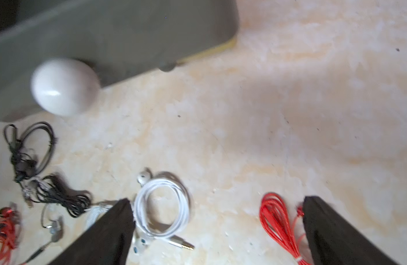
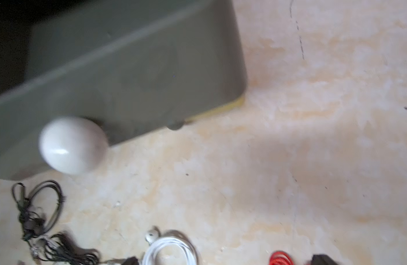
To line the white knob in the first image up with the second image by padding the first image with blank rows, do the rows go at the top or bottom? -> top
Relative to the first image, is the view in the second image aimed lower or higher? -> higher
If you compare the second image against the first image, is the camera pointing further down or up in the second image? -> up
